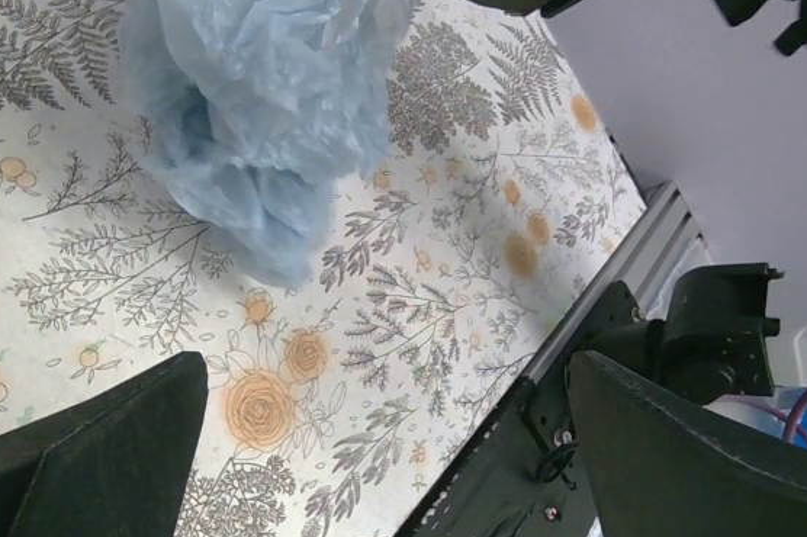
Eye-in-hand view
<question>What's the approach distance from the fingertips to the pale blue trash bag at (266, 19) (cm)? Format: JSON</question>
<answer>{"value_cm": 10.5}</answer>
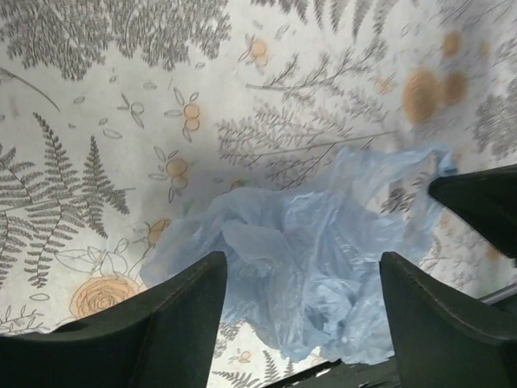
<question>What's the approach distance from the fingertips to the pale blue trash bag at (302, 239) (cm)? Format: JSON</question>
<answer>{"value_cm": 3.4}</answer>
